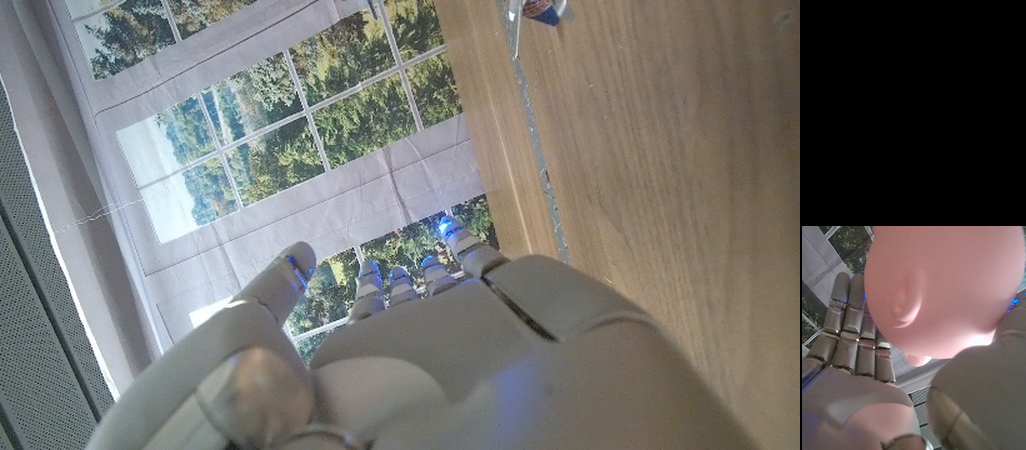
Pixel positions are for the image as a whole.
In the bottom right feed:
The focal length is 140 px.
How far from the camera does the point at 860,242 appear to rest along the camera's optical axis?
0.404 m

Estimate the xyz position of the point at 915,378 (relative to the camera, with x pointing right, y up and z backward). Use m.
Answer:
(0.000, -0.221, -0.821)

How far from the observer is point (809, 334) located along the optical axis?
0.533 meters

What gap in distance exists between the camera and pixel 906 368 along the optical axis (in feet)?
2.690

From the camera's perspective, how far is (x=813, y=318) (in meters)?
0.498

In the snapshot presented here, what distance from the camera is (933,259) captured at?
0.257ft

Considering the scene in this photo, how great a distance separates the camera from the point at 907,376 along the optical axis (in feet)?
2.756

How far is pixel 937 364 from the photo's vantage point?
2.507 ft

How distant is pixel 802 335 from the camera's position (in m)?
0.528

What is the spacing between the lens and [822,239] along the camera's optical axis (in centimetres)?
37.7
